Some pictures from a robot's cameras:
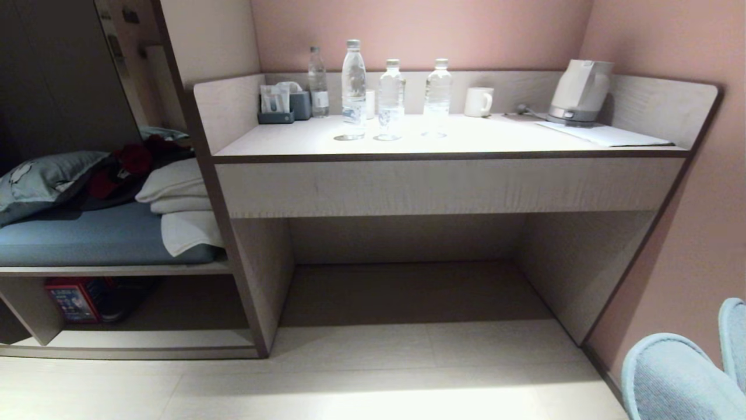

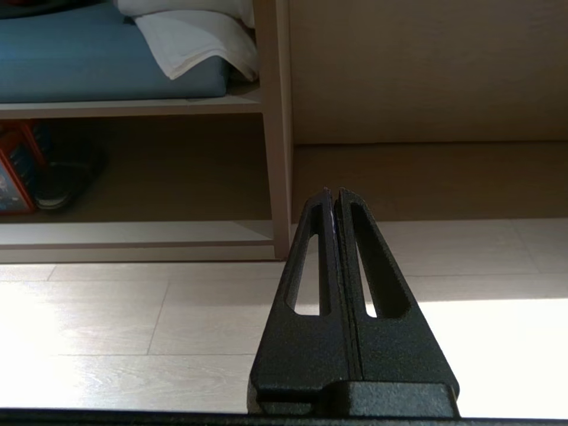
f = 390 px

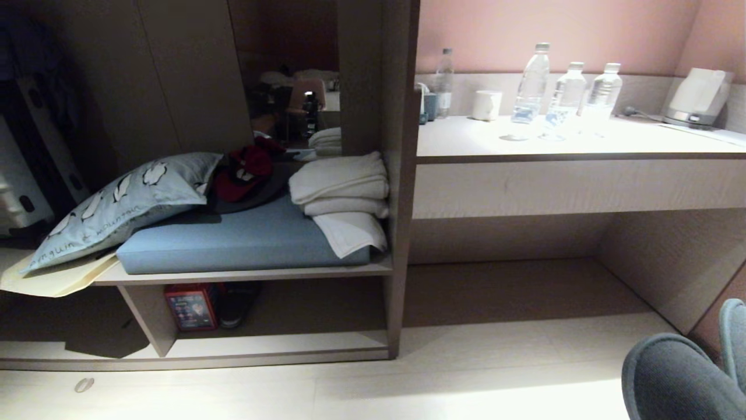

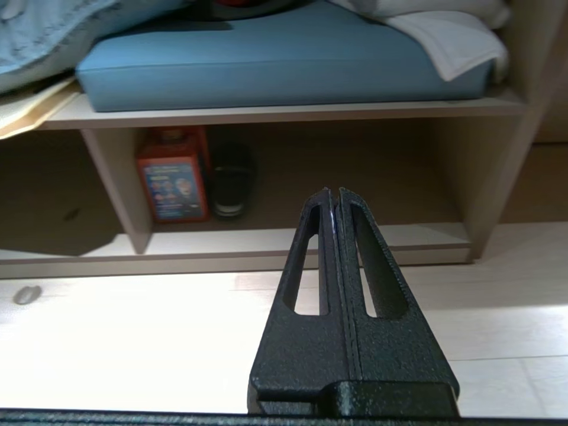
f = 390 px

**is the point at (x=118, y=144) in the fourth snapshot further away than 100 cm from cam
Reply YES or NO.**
NO.

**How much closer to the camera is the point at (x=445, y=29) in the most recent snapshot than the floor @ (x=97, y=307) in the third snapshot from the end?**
26.0 cm.

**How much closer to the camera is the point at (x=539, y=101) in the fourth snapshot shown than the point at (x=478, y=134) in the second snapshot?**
60.8 cm.

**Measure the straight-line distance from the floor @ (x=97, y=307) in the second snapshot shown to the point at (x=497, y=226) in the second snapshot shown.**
103.1 cm.

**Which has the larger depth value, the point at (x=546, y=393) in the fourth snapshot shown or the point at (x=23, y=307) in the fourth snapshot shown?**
The point at (x=23, y=307) in the fourth snapshot shown.

